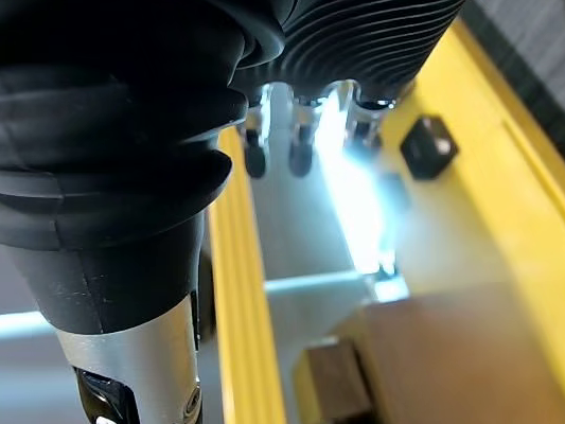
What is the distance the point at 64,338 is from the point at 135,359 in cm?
1.8

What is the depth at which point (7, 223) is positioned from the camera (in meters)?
0.06

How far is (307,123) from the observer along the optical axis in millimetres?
151

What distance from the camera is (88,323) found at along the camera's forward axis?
72 millimetres

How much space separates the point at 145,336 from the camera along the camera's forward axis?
80mm

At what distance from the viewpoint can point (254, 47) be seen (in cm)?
6.8

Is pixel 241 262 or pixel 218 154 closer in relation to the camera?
pixel 218 154

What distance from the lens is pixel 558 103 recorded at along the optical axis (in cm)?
64.7

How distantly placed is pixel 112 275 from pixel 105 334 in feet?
0.06

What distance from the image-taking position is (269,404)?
1.198 feet

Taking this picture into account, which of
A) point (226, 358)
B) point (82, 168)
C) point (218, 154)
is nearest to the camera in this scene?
point (82, 168)

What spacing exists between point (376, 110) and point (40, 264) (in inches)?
4.75

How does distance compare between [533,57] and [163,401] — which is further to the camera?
[533,57]

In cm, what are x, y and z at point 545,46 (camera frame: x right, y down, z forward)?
(51.2, -32.4, 65.1)

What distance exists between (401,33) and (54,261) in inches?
3.82

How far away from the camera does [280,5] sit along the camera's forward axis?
62 millimetres

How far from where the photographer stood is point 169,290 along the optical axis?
0.08 metres

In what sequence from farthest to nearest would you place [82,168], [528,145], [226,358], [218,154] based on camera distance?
[528,145] > [226,358] > [218,154] > [82,168]

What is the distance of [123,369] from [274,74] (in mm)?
93

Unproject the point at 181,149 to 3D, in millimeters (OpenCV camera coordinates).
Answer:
(-20, -12, 62)

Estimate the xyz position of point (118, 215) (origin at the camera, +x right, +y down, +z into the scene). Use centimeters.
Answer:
(-3.1, 0.1, 5.9)

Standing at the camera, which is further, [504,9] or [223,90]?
[504,9]
